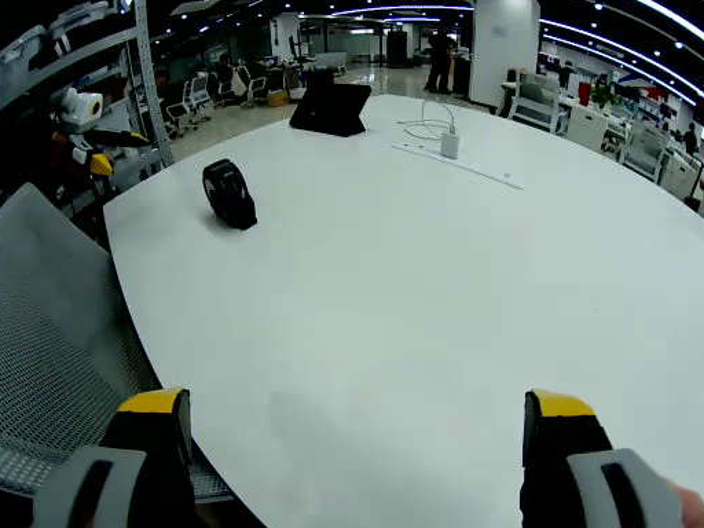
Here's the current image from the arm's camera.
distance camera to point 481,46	4.043 meters
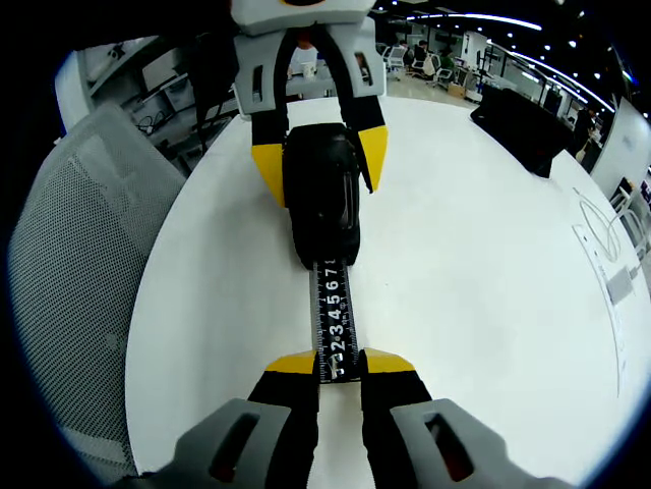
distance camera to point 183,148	1.073 meters
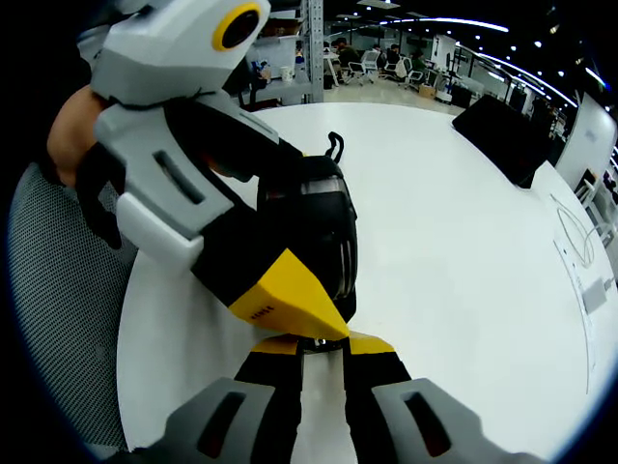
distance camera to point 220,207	0.066 meters
